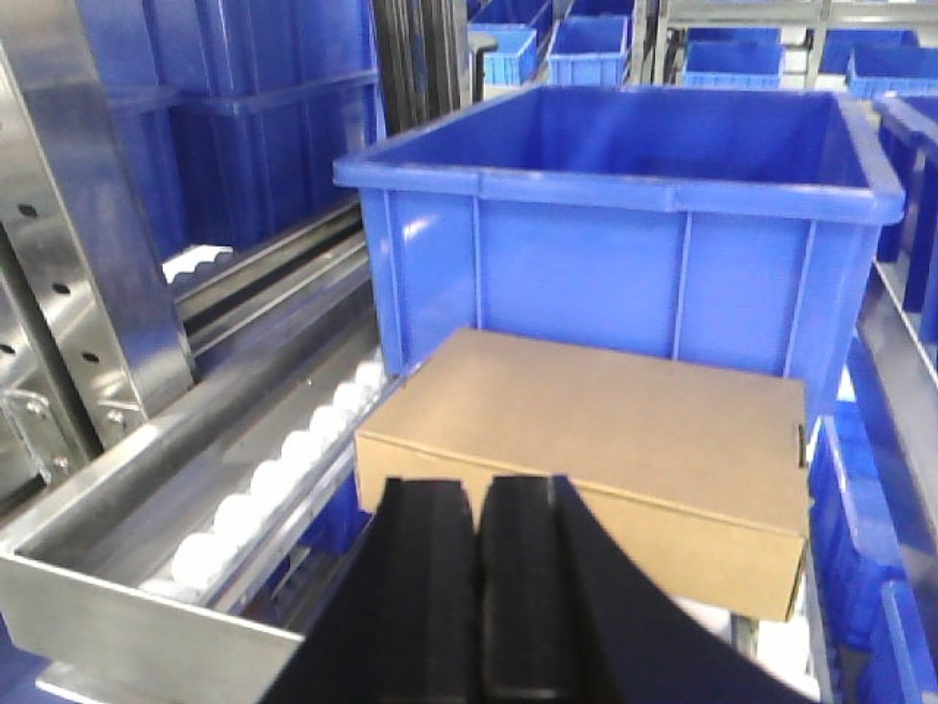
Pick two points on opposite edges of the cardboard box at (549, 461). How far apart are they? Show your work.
Actual size ≈ 23.5 cm
Edges: (359, 430), (806, 504)
Size in the image = √((806 - 359)² + (504 - 430)²) = 453 px
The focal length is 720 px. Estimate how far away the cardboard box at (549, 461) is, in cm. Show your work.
Depth = focal length · actual size / size in the image = 720 · 23.5 / 453 = 37.4 cm
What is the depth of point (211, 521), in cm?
43.4
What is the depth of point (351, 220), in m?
0.867
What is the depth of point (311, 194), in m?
0.875
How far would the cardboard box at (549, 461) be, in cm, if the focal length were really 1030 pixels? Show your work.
Depth = focal length · actual size / size in the image = 1030 · 23.5 / 453 = 53.4 cm
